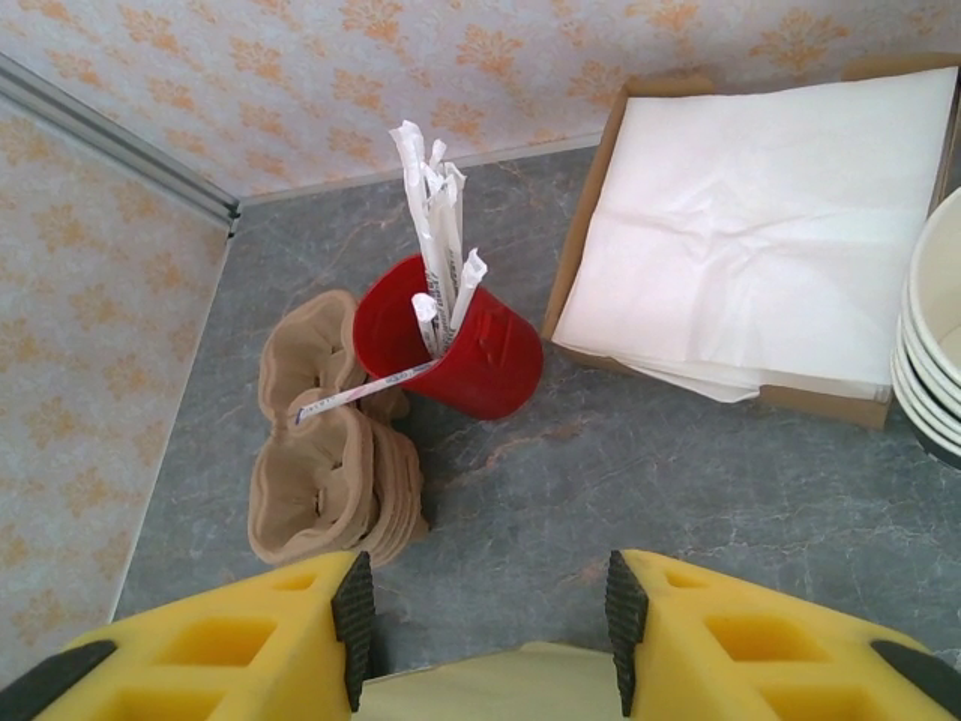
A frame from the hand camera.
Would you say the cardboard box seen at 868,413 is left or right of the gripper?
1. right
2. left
1. right
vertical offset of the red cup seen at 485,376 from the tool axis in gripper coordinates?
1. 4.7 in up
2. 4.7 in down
2. 4.7 in down
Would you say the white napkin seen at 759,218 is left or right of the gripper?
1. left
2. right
2. right
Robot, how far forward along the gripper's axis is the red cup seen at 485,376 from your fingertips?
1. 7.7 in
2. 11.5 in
2. 11.5 in
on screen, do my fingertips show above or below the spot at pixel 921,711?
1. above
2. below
1. above
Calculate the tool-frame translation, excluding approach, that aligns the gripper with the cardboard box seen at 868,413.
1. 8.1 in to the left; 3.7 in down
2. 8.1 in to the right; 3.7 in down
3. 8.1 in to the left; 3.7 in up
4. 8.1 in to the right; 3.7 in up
2. 8.1 in to the right; 3.7 in down
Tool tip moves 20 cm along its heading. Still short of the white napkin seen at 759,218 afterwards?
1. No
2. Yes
2. Yes
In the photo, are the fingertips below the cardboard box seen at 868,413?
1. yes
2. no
1. yes
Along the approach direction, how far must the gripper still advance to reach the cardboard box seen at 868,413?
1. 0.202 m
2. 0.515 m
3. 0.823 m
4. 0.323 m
1. 0.202 m
